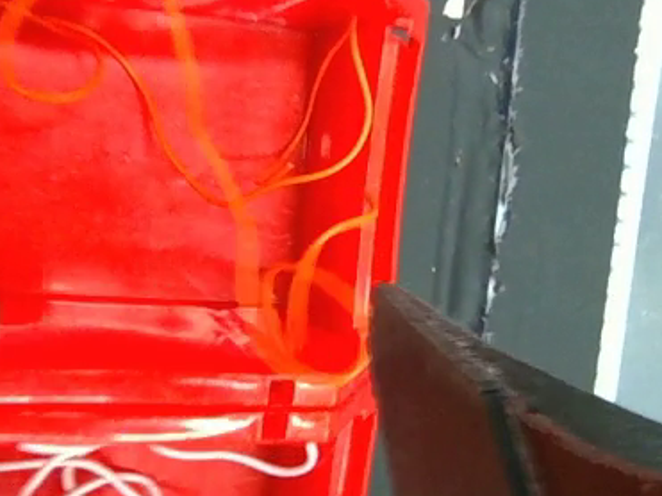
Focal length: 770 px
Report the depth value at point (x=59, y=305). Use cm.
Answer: 24.8 centimetres
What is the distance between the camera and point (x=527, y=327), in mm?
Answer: 324 millimetres
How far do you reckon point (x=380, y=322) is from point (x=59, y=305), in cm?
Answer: 14.0 centimetres
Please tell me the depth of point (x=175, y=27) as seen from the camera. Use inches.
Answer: 9.9 inches
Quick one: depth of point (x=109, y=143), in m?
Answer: 0.249 metres
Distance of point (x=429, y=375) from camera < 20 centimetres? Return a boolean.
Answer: true
